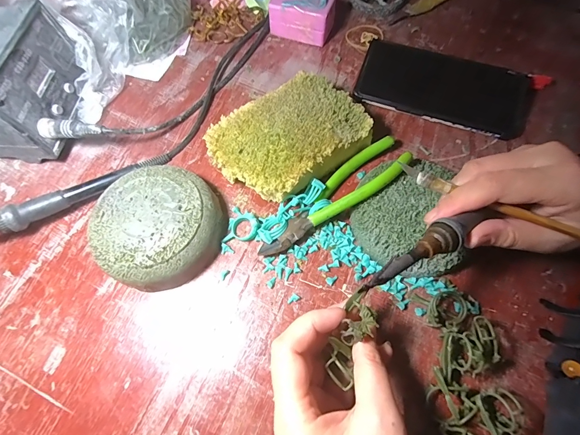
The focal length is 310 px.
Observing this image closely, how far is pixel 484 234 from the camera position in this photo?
0.209m

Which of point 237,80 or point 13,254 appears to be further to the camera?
point 237,80

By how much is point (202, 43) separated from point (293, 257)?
290mm

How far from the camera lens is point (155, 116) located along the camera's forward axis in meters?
0.339

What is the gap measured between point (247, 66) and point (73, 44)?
17.4cm

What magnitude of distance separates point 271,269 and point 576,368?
213 mm

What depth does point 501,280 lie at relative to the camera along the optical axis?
261 millimetres

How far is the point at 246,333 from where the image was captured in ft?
0.820

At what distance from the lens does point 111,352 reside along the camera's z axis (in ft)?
0.810

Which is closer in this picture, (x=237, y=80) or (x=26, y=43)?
(x=26, y=43)

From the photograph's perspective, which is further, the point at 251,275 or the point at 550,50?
the point at 550,50

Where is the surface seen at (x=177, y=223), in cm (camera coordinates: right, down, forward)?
(-9.0, 0.5, 25.2)

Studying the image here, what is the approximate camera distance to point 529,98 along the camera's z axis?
0.333 m

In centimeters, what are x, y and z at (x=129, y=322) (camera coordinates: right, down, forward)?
(-13.0, 8.5, 25.6)

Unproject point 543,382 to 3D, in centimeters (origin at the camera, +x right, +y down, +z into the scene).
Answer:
(18.5, 12.0, 23.0)

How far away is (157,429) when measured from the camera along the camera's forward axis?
226 mm

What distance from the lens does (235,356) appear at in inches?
9.59

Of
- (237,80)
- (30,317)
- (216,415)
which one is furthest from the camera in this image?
(237,80)

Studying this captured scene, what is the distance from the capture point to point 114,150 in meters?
0.323

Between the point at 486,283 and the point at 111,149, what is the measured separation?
1.222 feet

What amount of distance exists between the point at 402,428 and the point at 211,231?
0.607 feet

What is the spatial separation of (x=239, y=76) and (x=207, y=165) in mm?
122

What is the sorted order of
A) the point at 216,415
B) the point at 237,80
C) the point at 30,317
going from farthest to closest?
the point at 237,80 > the point at 30,317 > the point at 216,415
